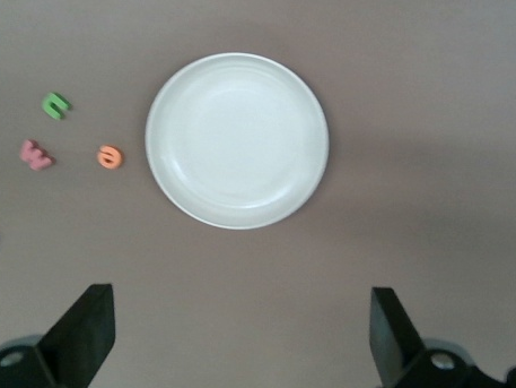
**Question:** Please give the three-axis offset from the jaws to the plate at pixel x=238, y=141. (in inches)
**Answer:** 1.1 inches left, 0.6 inches up, 13.4 inches forward

